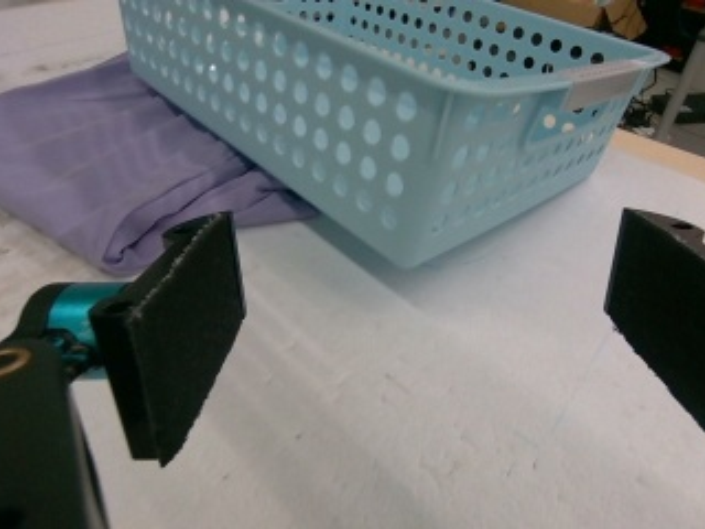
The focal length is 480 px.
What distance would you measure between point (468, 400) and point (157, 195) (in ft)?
0.604

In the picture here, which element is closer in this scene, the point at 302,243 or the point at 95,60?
the point at 302,243

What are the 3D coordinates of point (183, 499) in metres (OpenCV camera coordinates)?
(-0.056, 0.079, 0.164)

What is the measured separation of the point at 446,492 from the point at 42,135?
1.052 feet

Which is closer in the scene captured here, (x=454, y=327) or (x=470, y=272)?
(x=454, y=327)

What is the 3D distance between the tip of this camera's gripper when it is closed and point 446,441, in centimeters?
9.2

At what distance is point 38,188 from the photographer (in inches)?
11.01

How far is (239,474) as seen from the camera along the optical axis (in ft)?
0.557

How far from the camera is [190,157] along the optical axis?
282 mm

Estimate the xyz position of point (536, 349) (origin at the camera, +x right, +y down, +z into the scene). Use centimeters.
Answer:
(8.2, 3.8, 20.9)

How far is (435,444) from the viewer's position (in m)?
0.177

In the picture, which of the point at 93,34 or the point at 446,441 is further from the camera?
the point at 93,34

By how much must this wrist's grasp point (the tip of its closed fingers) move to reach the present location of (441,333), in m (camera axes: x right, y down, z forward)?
(0.024, 0.025, 0.104)

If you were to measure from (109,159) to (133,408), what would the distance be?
0.259 metres

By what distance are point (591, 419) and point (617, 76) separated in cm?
15.6

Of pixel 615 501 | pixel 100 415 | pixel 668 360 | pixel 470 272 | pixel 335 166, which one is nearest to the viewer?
pixel 668 360

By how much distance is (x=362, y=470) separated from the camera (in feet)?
0.560

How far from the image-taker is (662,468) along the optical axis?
16.9 centimetres

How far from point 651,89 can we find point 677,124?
0.262 meters

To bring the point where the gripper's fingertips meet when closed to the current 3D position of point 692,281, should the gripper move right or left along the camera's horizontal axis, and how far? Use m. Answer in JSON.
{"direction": "right", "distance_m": 0.043}

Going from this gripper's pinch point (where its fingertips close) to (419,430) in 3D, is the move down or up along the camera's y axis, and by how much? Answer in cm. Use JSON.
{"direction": "down", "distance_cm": 5.7}

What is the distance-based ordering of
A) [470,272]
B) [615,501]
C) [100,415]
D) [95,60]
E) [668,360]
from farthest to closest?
[95,60] → [470,272] → [100,415] → [615,501] → [668,360]

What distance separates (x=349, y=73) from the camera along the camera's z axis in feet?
0.625

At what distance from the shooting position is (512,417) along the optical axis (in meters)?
0.185

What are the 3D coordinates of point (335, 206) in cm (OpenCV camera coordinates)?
(-0.7, -2.8, 22.8)

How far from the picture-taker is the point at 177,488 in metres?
0.167

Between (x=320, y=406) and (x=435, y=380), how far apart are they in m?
0.048
